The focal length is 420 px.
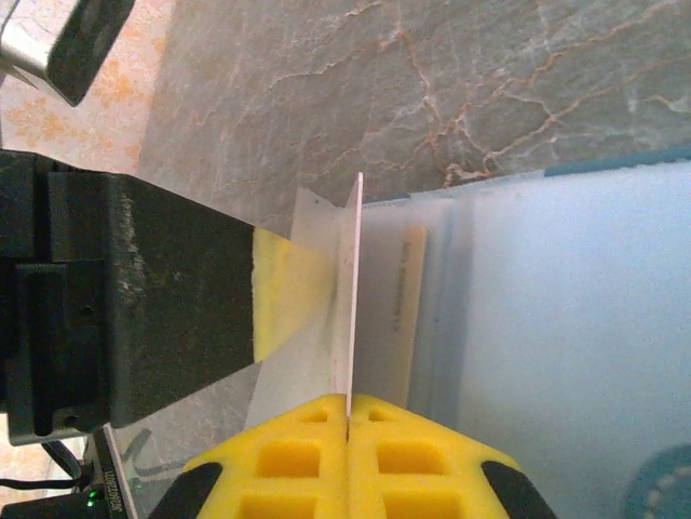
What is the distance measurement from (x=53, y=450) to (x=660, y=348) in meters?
0.452

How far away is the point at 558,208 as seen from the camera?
96mm

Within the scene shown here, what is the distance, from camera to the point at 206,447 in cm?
21.5

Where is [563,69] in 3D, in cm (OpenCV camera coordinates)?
(5.1, -4.5, 10.0)

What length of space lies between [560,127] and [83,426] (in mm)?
133

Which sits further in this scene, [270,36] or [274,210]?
[270,36]

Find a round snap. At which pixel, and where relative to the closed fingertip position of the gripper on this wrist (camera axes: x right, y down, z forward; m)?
(667, 487), offset (0.055, 0.005, -0.021)

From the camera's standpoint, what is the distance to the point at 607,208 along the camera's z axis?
0.088 metres

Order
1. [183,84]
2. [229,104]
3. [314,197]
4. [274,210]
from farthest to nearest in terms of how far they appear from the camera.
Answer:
[183,84] → [229,104] → [274,210] → [314,197]

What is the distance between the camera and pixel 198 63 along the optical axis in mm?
348

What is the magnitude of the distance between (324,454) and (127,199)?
0.068m

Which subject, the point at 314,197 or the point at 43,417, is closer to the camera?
the point at 43,417

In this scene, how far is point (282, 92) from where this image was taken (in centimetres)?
21.5

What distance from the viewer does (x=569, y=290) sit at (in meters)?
0.091

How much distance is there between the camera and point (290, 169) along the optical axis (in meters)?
0.194

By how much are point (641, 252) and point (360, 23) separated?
0.140m

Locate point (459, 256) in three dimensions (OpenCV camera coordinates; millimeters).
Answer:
(30, 0, 115)

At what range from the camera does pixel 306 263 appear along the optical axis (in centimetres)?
12.8
